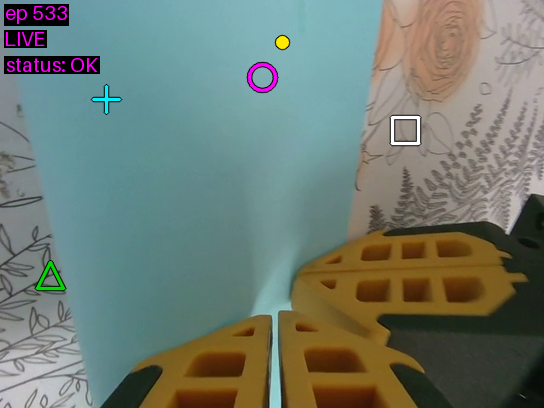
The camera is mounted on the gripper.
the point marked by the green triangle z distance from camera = 77 millimeters
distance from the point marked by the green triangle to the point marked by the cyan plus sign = 43 millimeters
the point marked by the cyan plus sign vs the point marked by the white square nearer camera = the point marked by the cyan plus sign
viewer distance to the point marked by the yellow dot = 84 millimeters
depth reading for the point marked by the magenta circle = 84 millimeters
